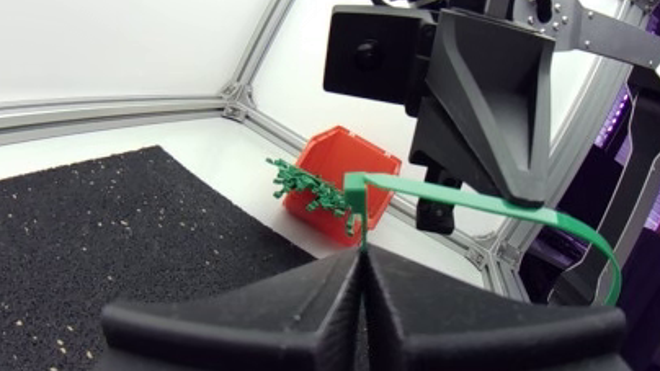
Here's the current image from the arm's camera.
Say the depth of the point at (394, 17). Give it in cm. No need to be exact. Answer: 16 centimeters
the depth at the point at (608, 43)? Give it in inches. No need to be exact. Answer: 10 inches
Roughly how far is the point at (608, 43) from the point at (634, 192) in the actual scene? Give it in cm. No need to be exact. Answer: 21 centimeters
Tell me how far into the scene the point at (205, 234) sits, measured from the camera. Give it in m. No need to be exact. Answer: 0.40 meters
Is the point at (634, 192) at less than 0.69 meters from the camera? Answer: yes
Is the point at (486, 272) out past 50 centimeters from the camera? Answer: yes
